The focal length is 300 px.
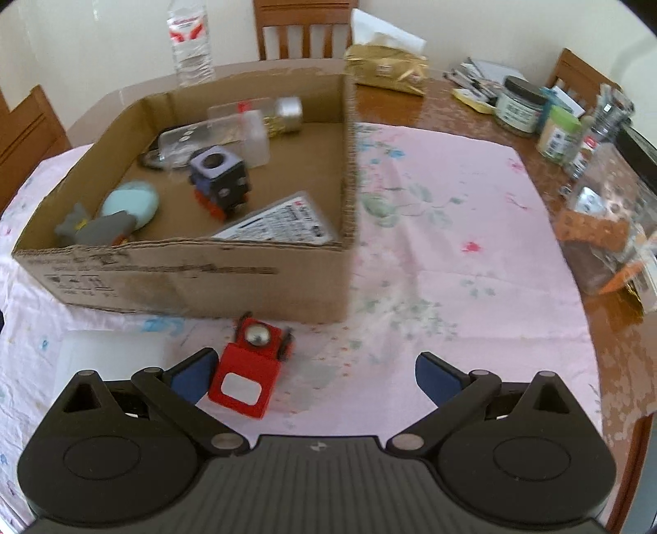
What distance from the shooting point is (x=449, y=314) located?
19.5 centimetres

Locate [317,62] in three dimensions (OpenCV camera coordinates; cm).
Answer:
(-0.1, -41.9, 47.5)

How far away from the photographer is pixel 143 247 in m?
0.130

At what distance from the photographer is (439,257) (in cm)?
22.1

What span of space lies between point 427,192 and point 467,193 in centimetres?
4.3

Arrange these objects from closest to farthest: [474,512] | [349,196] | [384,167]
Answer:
[474,512] < [349,196] < [384,167]

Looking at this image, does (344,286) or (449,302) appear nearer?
(344,286)

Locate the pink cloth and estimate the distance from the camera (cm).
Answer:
(444, 255), 22.2 cm

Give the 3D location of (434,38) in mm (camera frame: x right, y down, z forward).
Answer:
(458, -957, 850)

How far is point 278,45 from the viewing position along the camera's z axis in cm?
89.0

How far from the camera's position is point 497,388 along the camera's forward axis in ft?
0.249

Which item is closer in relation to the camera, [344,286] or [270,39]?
[344,286]

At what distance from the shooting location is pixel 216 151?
0.190 m

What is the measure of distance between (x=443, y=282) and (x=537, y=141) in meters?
0.346

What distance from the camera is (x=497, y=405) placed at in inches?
3.04

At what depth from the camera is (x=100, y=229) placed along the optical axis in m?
0.177

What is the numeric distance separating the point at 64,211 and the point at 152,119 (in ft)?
0.564

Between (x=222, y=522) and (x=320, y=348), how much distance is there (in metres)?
0.152
